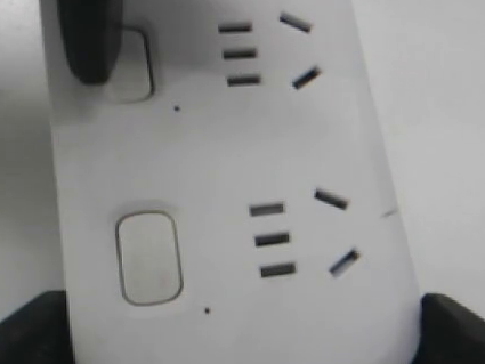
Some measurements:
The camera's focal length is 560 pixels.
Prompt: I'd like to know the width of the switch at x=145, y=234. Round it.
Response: 0.01 meters

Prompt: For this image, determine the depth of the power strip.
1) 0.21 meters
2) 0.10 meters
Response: 2) 0.10 meters

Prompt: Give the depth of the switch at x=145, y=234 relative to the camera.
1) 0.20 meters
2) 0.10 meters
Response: 2) 0.10 meters

